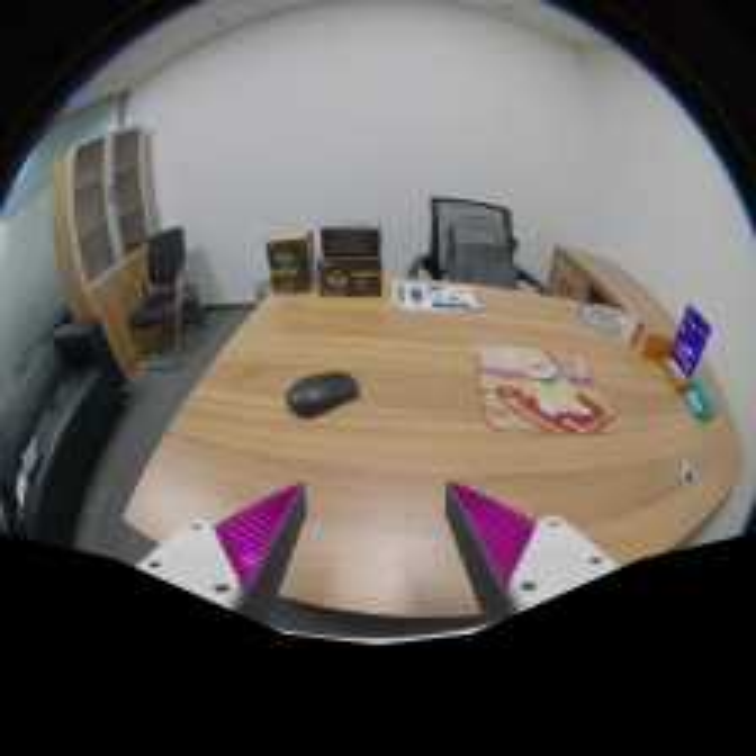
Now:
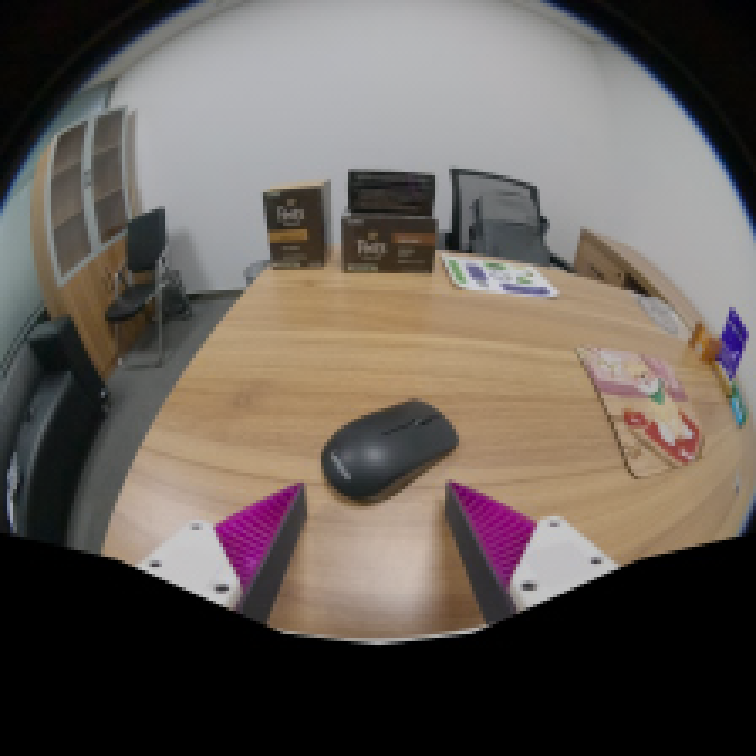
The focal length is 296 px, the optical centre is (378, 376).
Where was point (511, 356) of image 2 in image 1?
[415, 350]
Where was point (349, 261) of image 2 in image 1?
[324, 289]
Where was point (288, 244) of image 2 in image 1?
[283, 278]
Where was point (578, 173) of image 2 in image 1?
[557, 191]
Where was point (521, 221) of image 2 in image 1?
[491, 243]
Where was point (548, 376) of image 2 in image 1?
[438, 362]
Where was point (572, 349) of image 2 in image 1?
[470, 346]
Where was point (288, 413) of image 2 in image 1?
[274, 378]
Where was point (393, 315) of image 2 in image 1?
[345, 326]
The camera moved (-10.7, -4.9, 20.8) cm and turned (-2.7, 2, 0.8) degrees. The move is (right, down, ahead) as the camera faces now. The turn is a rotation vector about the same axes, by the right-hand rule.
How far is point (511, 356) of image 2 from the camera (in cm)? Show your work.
In image 1: (415, 350)
Lens distortion: too large to triangulate
Depth by eye: about 31.9 cm
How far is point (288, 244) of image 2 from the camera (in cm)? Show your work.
In image 1: (283, 278)
Lens distortion: too large to triangulate
Depth by eye: about 44.0 cm
